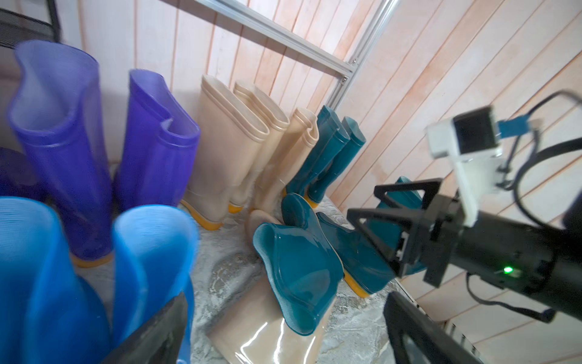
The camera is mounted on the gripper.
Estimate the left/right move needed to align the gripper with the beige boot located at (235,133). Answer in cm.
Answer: left: 8.1 centimetres
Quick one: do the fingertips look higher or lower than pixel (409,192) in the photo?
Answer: lower
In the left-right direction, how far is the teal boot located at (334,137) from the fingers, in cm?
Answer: right: 11.6 centimetres
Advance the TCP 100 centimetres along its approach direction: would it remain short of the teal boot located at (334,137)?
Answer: no
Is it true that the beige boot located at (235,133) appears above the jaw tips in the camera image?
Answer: yes
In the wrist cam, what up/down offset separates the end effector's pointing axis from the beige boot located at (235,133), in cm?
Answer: up: 1.1 centimetres
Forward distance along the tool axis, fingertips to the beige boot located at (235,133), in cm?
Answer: about 26.5 centimetres
